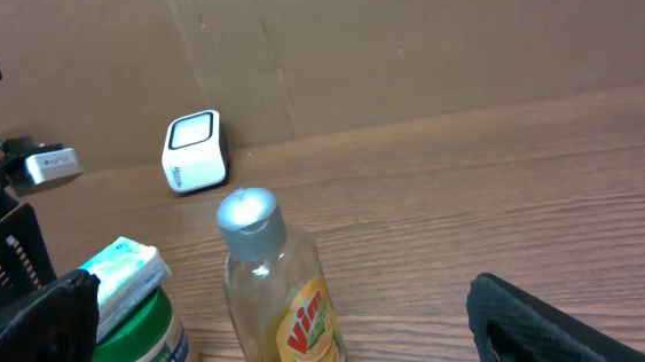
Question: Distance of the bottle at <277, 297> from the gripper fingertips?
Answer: 9.8 centimetres

